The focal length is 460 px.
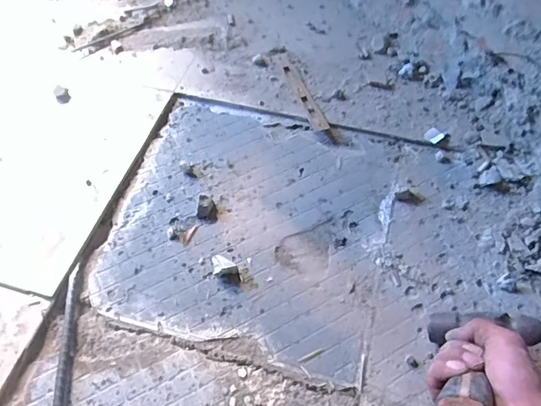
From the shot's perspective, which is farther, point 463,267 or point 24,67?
point 24,67

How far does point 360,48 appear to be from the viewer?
0.849m

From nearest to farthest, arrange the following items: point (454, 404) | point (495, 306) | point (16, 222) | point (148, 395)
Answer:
point (454, 404) < point (148, 395) < point (495, 306) < point (16, 222)

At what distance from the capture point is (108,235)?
649 millimetres

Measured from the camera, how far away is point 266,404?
0.527 metres

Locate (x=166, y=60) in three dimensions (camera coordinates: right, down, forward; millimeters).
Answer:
(-190, -258, 841)

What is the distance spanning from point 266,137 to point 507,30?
0.382m

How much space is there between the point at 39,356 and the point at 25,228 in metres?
0.187

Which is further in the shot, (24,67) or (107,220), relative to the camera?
(24,67)

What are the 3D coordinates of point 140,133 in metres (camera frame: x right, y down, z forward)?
(-0.207, -0.111, 0.737)

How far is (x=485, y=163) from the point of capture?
2.269ft

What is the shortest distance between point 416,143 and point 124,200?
0.458 m

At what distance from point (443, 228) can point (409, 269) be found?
8.7 centimetres

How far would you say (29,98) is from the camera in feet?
2.598

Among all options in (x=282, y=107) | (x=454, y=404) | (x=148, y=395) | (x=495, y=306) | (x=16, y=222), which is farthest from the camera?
(x=282, y=107)

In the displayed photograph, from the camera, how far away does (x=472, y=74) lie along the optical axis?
0.747 m

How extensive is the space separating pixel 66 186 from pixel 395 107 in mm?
532

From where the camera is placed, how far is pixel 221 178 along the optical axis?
27.66 inches

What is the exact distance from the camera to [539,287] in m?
0.598

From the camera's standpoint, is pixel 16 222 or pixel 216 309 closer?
pixel 216 309

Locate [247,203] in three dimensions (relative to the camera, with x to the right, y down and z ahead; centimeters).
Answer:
(-3.4, 0.1, 67.8)

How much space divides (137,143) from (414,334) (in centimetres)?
48.7

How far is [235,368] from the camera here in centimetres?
55.0
